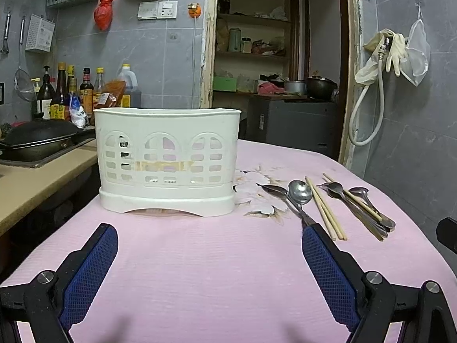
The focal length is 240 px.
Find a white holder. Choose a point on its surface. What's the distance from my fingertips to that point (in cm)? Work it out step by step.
Where the fingertips would meet: pixel (207, 223), depth ≈ 13.1 cm
White holder: pixel (167, 161), depth ≈ 27.7 cm
Forward = object depth - fingertip depth = 27.7 - 13.1 = 14.6 cm
Right of the fingertips ≈ -4.6 cm
Down from the fingertips ≈ -3.3 cm
Straight-line distance = √(forward² + right² + down²) = √(14.6² + (-4.6)² + (-3.3)²) = 15.7 cm
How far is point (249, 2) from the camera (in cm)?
201.1
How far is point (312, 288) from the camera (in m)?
0.17
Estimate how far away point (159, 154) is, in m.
0.27
